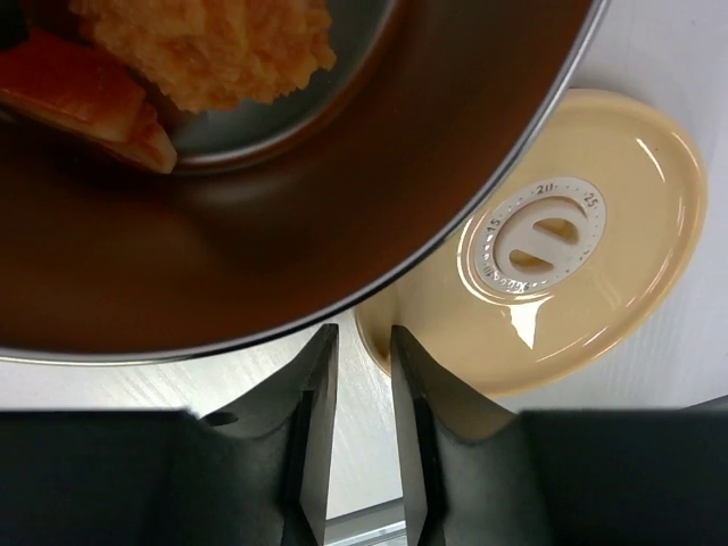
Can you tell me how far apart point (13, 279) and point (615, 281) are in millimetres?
169

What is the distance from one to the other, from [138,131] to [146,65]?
17 mm

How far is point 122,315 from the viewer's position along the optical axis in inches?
2.74

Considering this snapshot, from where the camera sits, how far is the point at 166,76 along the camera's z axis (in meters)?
0.07

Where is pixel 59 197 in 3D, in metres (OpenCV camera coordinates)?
(-0.061, -0.016, 0.088)

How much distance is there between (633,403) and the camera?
232mm

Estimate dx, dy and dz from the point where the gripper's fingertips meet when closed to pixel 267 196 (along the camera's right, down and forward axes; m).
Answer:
(-0.021, -0.038, -0.050)

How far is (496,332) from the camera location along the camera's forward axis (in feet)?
0.53

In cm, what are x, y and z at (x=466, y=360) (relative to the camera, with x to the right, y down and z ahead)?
(3.7, 3.1, 16.6)

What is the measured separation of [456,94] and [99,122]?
0.06 meters

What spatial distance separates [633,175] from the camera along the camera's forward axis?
13.3 cm

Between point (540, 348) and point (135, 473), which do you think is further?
point (540, 348)

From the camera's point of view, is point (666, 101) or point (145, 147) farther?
point (666, 101)

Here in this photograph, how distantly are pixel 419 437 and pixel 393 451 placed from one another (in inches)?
5.87

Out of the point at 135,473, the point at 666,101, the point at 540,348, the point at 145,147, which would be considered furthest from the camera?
the point at 540,348

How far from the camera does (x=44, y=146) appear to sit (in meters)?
0.09

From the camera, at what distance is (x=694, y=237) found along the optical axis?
0.488 feet

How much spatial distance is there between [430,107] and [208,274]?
0.05 m

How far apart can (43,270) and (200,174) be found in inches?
1.74

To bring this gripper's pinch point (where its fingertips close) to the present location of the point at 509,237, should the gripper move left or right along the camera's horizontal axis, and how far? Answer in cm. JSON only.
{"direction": "right", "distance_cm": 4.5}

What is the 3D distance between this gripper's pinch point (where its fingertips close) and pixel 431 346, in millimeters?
27

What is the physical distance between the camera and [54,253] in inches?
2.99

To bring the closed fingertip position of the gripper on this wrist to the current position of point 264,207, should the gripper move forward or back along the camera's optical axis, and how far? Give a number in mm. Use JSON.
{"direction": "back", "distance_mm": 52}

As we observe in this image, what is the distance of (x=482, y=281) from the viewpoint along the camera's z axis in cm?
14.9

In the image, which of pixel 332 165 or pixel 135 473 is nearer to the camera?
pixel 135 473

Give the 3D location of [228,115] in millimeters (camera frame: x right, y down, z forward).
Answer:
(-33, -38, 103)

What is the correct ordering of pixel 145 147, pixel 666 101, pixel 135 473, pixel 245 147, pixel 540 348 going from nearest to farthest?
pixel 135 473 < pixel 145 147 < pixel 245 147 < pixel 666 101 < pixel 540 348
